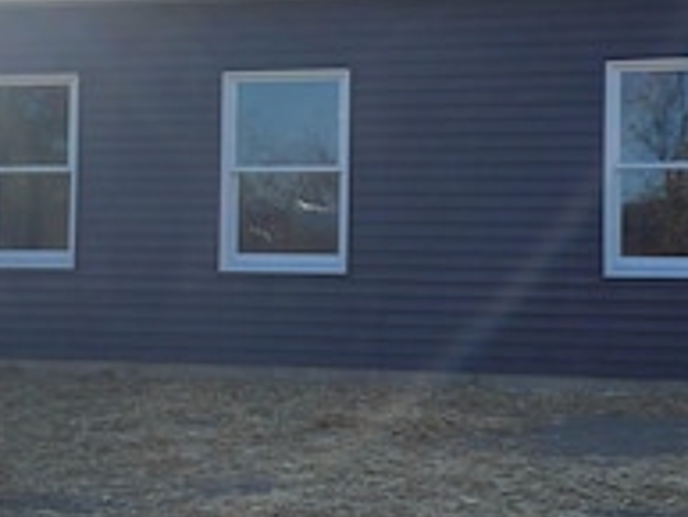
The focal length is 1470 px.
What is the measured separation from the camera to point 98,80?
1087 cm

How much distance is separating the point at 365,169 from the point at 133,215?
1.80m

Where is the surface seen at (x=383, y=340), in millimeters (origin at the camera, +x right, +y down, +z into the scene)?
(271, 565, 10277)

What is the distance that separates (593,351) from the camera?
32.4 ft

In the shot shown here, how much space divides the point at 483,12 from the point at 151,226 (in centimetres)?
287

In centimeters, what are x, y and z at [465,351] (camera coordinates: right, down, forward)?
(83, 63, 1013)

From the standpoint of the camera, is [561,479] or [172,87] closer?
[561,479]

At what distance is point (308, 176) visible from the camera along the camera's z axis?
415 inches

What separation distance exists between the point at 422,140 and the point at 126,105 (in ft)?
7.42

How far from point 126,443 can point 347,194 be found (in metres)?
3.40

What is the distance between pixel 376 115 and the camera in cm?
1026

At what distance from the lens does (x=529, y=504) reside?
19.2 feet

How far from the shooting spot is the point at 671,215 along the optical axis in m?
9.89

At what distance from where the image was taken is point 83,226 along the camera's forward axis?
10.9m

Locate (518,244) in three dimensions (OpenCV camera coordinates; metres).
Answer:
(1.18, -0.10, 9.98)

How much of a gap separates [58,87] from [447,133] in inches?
120

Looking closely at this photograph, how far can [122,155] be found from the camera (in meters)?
10.8

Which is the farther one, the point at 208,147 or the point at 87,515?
the point at 208,147

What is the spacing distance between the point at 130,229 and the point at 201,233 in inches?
22.2

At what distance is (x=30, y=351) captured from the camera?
11083mm

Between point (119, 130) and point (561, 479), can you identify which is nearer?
point (561, 479)
